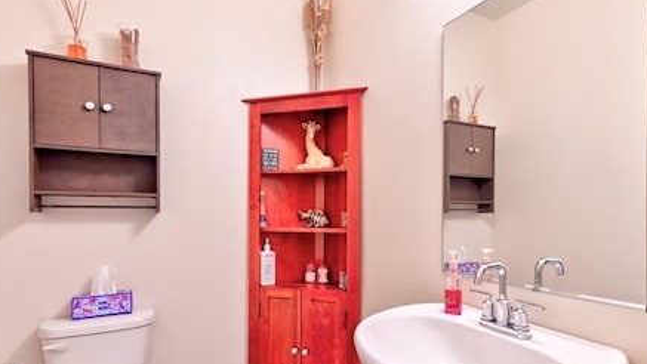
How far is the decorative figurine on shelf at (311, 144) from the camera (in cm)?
208.2
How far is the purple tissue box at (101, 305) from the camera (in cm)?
165.5
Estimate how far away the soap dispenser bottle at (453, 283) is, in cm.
126.1
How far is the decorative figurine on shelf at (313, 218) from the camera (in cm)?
210.4
